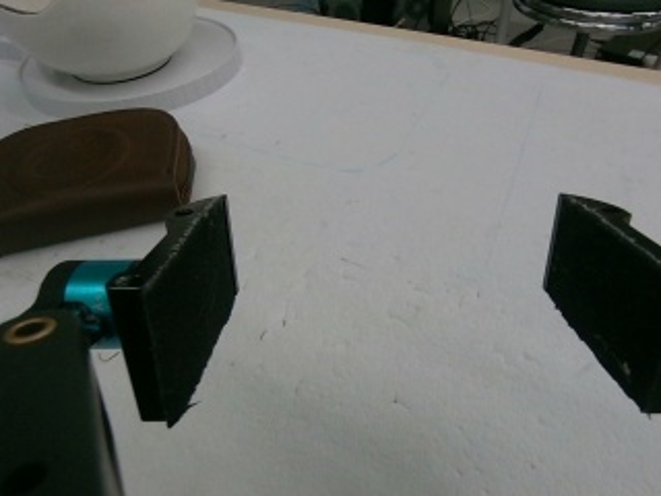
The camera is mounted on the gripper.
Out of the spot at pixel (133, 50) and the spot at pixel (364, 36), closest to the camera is the spot at pixel (133, 50).
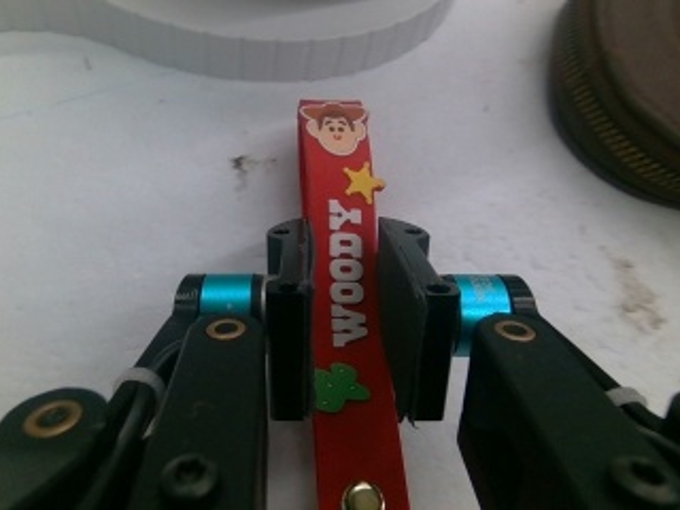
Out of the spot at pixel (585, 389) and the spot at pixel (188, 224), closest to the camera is the spot at pixel (585, 389).
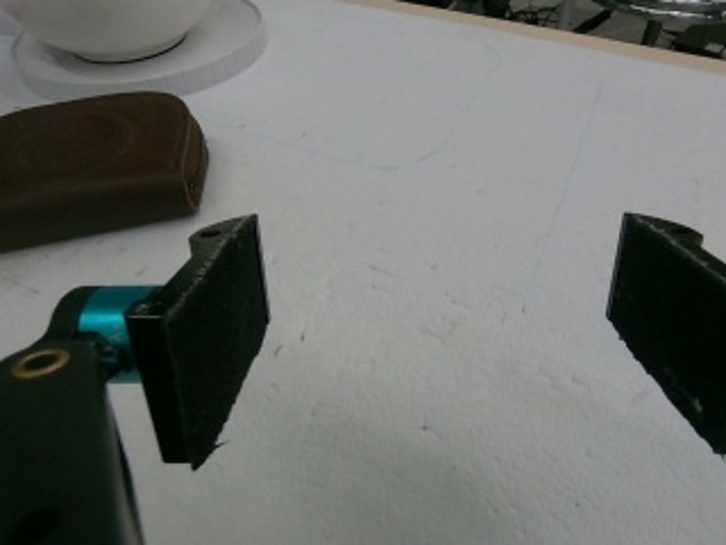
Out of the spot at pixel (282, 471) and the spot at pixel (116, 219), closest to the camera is the spot at pixel (282, 471).
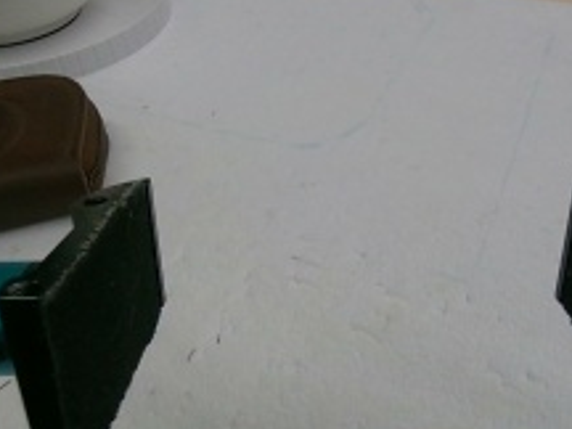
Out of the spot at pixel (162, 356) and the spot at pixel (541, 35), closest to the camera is the spot at pixel (162, 356).
